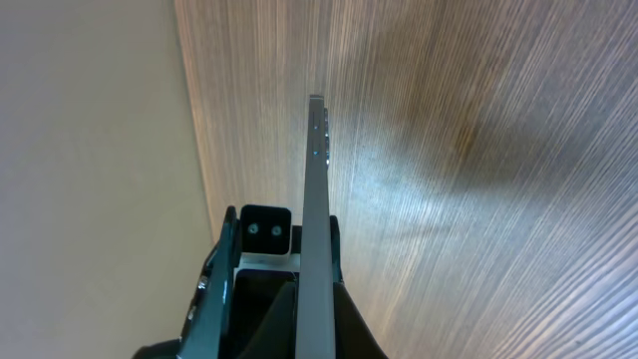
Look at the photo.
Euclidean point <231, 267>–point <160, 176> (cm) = 39.4
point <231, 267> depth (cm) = 16.9
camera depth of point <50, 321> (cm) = 43.8
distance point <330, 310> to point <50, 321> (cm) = 54.3
